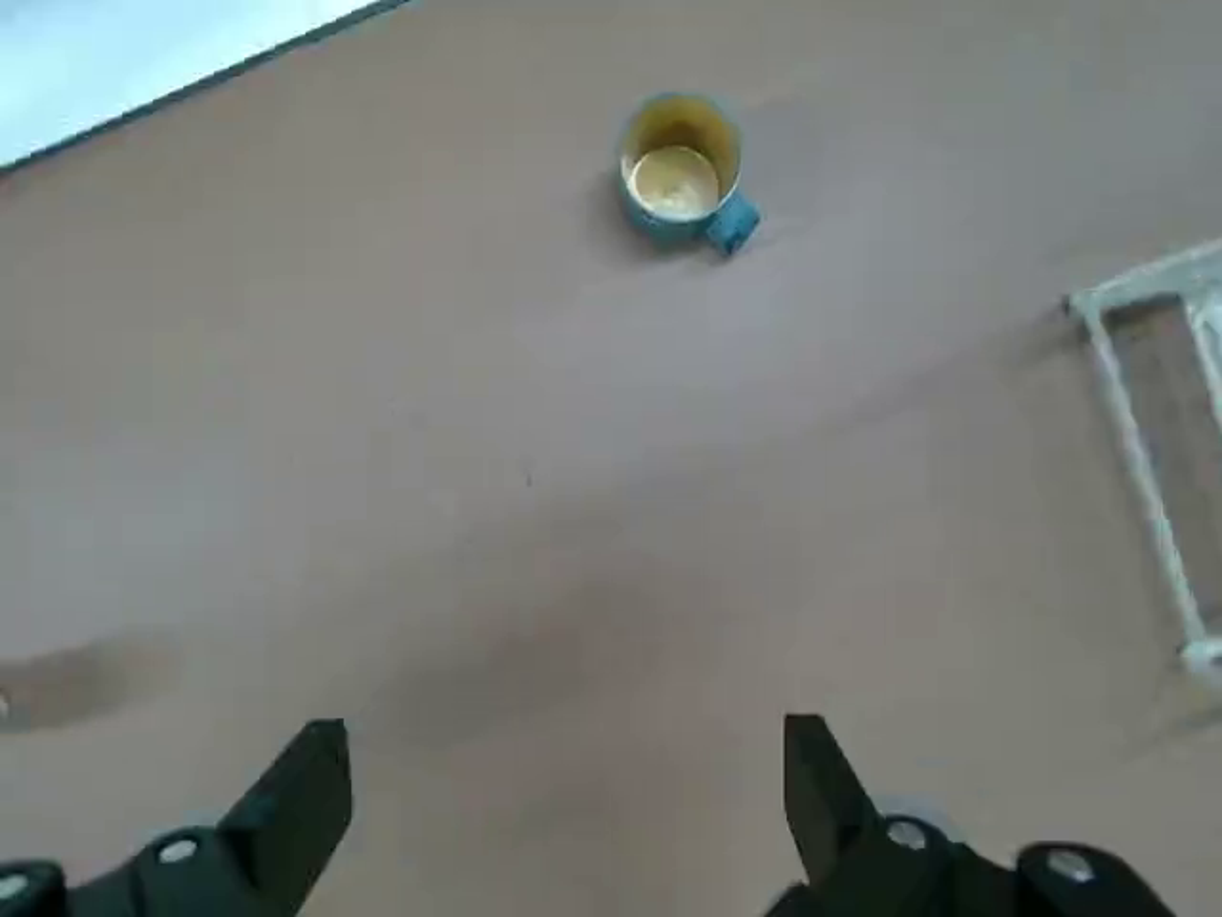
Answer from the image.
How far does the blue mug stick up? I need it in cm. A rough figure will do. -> 9 centimeters
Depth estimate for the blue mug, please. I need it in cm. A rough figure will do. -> 56 centimeters
